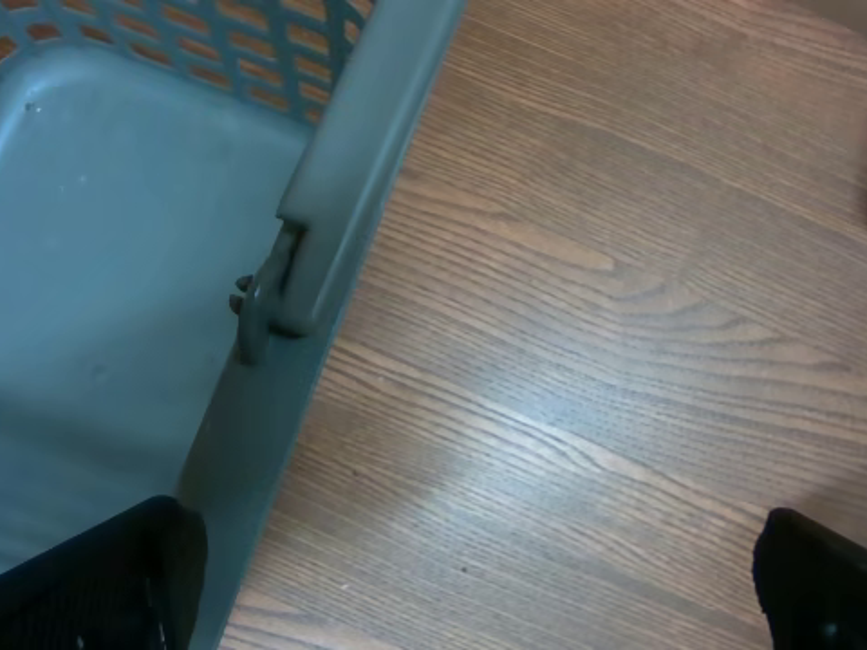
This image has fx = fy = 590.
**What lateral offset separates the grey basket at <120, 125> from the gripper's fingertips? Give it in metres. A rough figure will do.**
Left 0.23 m

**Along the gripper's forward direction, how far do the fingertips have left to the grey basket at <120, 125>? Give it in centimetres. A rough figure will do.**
33 cm

